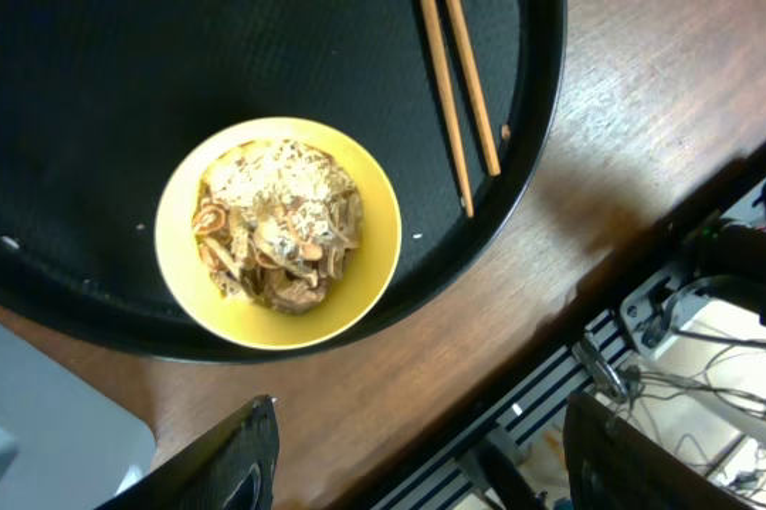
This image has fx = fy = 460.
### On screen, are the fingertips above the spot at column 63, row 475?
Yes.

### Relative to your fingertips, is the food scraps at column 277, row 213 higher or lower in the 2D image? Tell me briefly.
The food scraps at column 277, row 213 is higher in the 2D image.

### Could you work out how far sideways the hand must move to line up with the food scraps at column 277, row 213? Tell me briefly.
8.1 centimeters left, roughly.

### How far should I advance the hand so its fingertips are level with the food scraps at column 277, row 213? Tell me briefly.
Looks like 16.8 centimeters.

